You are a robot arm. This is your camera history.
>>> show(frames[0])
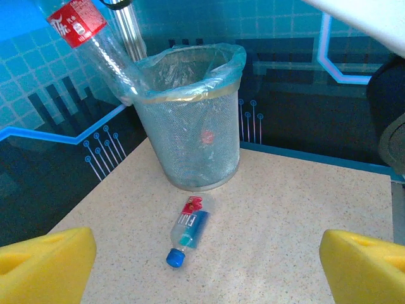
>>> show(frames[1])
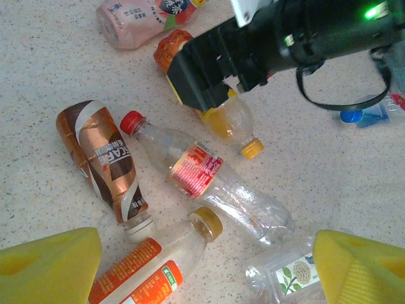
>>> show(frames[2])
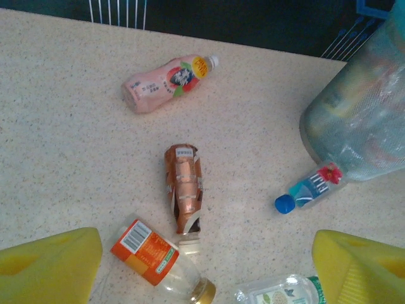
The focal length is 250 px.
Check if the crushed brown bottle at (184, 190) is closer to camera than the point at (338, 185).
Yes.

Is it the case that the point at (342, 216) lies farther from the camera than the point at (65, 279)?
Yes.

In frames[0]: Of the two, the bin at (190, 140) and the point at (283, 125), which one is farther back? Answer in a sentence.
The farther one is the point at (283, 125).

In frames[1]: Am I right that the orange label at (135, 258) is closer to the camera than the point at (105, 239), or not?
Yes.

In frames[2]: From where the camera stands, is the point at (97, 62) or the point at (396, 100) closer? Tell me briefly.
Closer: the point at (396, 100)

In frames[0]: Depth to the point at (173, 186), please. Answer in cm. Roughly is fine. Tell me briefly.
Around 66 cm.

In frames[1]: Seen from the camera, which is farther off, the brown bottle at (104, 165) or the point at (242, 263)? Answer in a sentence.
The more distant is the point at (242, 263).

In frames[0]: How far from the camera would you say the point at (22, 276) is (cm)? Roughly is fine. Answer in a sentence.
The point at (22, 276) sits about 6 cm away.

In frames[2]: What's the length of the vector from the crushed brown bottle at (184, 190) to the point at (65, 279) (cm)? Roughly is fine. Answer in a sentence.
I get 30 cm.

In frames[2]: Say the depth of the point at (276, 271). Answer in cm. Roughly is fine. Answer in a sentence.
I'd say 40 cm.

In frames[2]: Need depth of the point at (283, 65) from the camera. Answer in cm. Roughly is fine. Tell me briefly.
Approximately 65 cm.

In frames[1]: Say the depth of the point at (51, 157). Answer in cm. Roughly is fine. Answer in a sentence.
I'd say 29 cm.

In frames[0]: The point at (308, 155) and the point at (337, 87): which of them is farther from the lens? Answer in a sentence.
The point at (308, 155) is farther.

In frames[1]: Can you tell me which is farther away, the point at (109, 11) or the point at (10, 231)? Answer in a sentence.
The point at (109, 11) is deeper.

